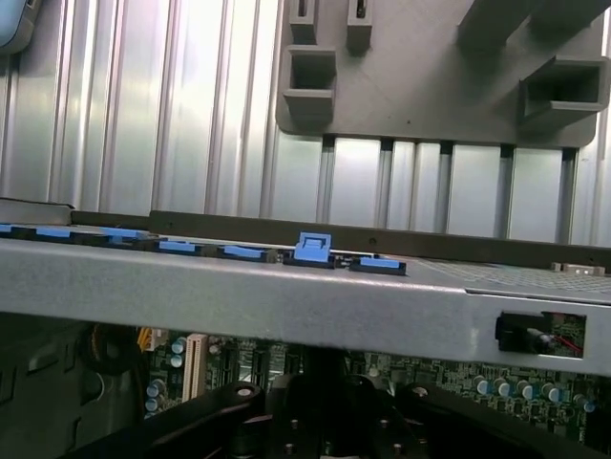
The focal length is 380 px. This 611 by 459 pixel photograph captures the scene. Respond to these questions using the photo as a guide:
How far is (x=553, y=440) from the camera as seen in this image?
0.078 meters

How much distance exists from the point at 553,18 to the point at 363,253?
0.629ft

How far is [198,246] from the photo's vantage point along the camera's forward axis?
116 millimetres

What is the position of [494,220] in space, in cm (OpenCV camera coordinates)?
(12.7, -0.9, 25.1)

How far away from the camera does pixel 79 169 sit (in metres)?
0.274

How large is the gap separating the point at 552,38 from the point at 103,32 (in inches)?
12.30

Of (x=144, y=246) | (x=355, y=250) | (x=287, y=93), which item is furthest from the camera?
(x=355, y=250)

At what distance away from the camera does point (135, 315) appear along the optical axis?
0.092 m

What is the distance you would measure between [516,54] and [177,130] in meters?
0.237

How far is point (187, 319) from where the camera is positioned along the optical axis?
9.1 cm

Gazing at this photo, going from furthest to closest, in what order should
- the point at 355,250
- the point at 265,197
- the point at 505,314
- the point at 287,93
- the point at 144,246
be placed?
the point at 265,197 → the point at 355,250 → the point at 287,93 → the point at 144,246 → the point at 505,314

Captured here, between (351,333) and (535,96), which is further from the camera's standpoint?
(535,96)

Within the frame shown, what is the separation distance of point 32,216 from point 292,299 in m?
0.222

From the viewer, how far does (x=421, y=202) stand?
0.256m

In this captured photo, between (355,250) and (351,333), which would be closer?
(351,333)

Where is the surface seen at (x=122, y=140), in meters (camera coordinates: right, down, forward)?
(-0.133, -0.068, 0.272)

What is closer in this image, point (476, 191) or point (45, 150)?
point (476, 191)

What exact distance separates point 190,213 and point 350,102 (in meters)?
0.132

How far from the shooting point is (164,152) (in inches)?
10.64

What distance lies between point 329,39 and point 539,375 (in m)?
0.254

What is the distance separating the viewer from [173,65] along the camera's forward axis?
27.0 centimetres

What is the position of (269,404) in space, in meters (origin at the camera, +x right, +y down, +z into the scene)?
(-0.010, 0.047, 0.103)

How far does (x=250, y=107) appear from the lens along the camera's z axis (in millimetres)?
266
